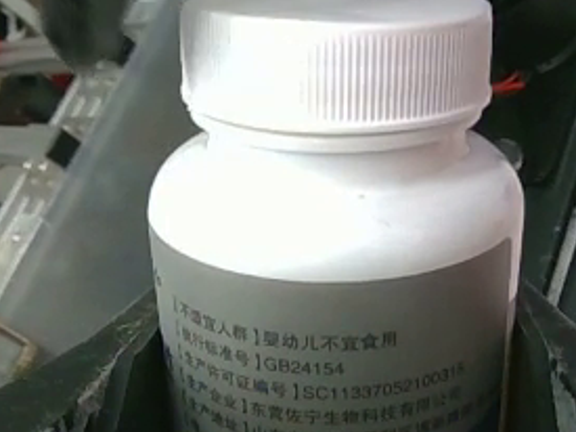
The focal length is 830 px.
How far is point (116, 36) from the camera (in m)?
0.09
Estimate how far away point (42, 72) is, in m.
0.88
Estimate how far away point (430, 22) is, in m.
0.09
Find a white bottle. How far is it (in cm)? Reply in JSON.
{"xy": [336, 233], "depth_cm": 9.1}
